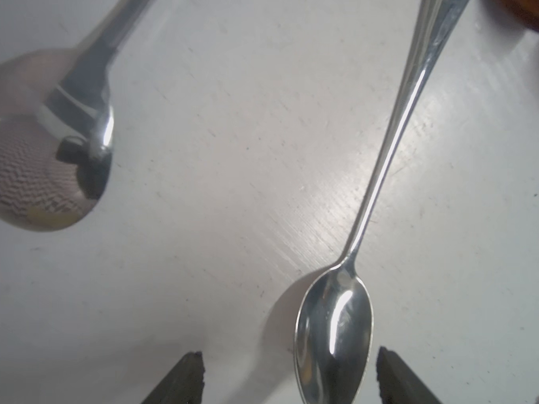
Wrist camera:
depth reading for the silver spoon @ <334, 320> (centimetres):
11
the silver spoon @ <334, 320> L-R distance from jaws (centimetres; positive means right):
+2
